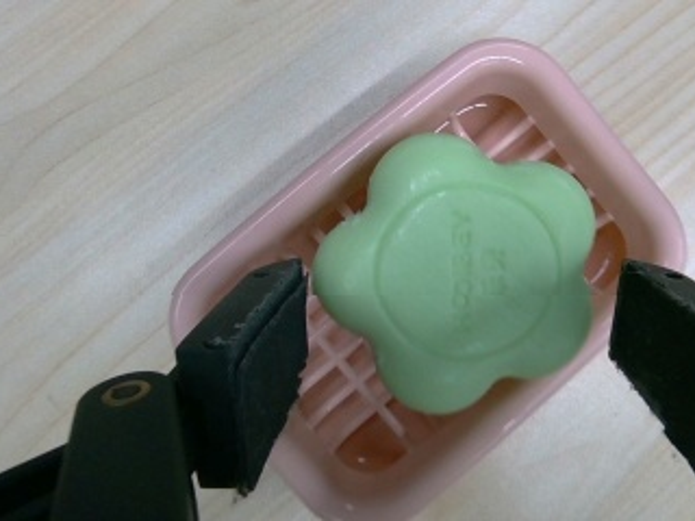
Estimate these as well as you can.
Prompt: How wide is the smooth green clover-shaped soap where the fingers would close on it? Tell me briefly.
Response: Around 5.6 cm across.

